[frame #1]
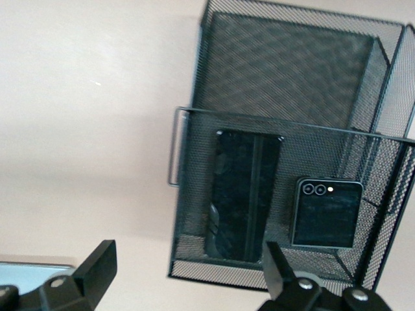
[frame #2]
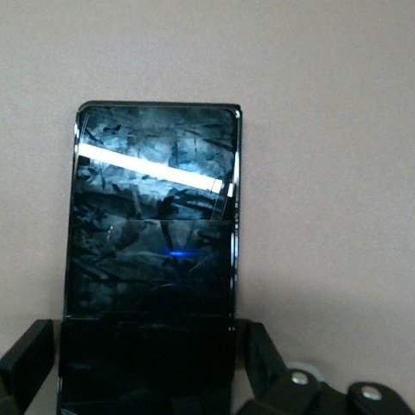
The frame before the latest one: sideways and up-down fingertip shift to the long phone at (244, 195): 5 cm right, 0 cm up
